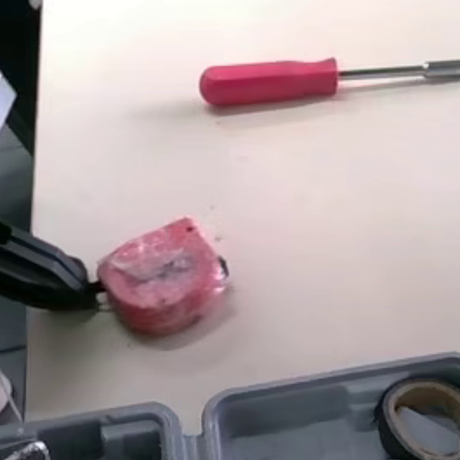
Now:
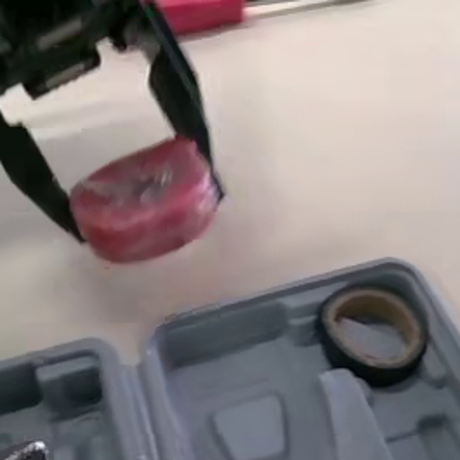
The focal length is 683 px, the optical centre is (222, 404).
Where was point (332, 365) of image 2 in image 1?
[388, 455]
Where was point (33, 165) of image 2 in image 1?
moved
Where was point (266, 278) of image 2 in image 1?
[331, 356]
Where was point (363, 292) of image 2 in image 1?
[426, 384]
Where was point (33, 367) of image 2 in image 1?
[99, 424]
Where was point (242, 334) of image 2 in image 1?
[302, 412]
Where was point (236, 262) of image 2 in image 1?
[304, 337]
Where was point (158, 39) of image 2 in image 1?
moved
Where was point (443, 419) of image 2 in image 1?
out of view
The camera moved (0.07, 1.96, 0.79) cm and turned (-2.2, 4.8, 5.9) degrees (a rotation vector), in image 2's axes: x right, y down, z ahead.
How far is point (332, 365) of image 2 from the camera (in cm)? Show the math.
Match in image 1: (388, 455)
Lens distortion: small
Corrected for the turn = (388, 455) rotated by (2.2, -4.8, -5.9) degrees = (331, 414)
Disparity in y = 414 - 365 = 49 px
Pixels from centre = 414 - 404 = 10 px
Depth = (focal length * move down - pixels from centre * move ahead) / disparity = (683 * 1.96 - 10 * 0.79) / 49 = (1338.68 - 7.9) / 49 = 1330.78 / 49 = 27.2 cm
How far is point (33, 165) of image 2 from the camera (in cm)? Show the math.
Match in image 1: it moved, so can't triangulate
Estimated depth ~ 27.8 cm
